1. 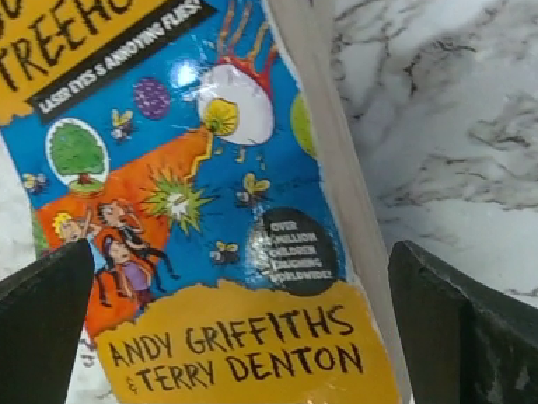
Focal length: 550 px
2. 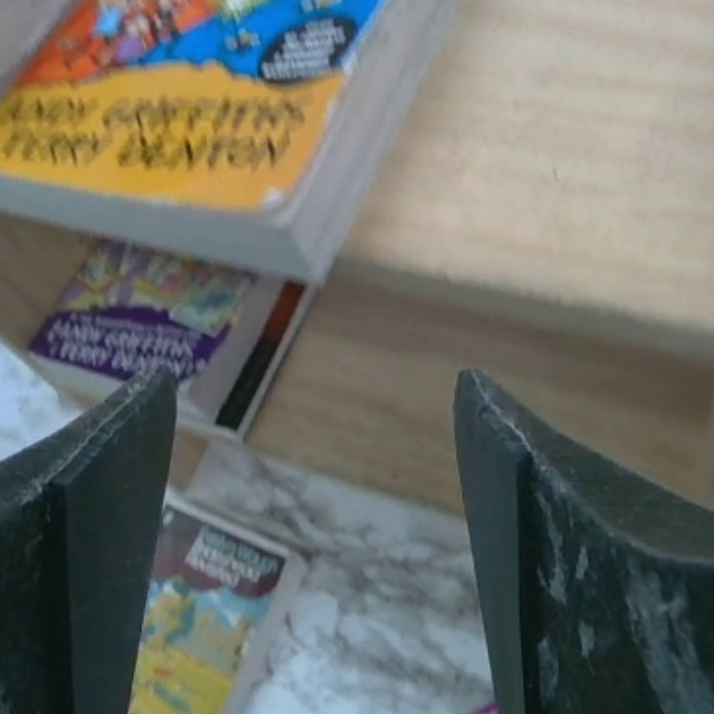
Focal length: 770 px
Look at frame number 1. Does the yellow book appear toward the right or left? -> left
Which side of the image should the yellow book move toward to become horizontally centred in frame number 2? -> right
